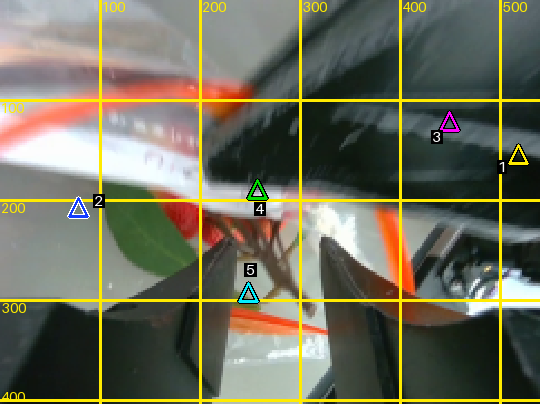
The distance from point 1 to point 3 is 1.7 cm.
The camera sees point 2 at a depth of 23.0 cm.
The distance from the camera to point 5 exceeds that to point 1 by 23.7 cm.
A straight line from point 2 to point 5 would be 15.7 cm long.
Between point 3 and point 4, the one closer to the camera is point 3.
